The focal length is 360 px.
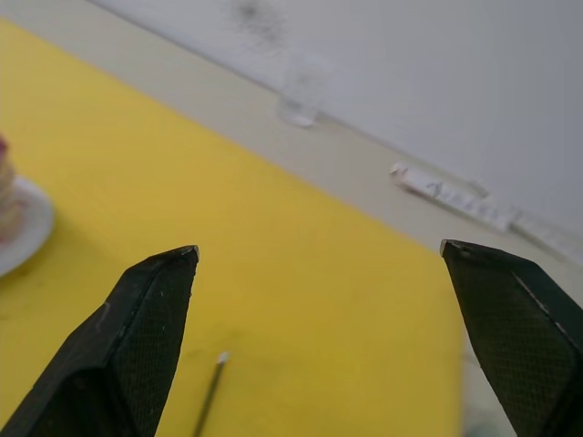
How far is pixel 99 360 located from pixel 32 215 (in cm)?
22.7

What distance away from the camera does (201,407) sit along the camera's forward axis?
18.6 centimetres

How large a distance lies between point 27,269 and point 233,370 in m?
0.14

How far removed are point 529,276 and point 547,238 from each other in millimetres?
616

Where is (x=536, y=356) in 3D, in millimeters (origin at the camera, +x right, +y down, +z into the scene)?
(45, 25, 65)

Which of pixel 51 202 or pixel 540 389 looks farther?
pixel 51 202

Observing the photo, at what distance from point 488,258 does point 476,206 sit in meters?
0.54

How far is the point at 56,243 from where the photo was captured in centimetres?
22.8

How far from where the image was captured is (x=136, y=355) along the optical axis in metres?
0.06

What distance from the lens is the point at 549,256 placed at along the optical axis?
1.716 ft

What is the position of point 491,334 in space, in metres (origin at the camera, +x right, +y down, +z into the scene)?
(0.045, 0.025, 0.079)

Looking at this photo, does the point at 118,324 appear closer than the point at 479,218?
Yes

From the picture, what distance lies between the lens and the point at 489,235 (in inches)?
19.95

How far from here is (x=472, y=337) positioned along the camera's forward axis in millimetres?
88

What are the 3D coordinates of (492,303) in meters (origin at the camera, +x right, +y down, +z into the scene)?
(0.044, 0.018, 0.078)

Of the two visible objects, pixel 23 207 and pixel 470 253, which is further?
pixel 23 207

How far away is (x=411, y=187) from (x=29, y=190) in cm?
46.1

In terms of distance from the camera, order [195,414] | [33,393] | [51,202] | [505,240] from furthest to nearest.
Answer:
[505,240]
[51,202]
[195,414]
[33,393]

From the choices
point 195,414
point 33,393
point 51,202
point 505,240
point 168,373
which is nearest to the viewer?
point 33,393

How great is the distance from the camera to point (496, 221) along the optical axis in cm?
54.3

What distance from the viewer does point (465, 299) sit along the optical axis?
9.1cm

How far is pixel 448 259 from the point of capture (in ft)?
0.33

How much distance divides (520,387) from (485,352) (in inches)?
0.49
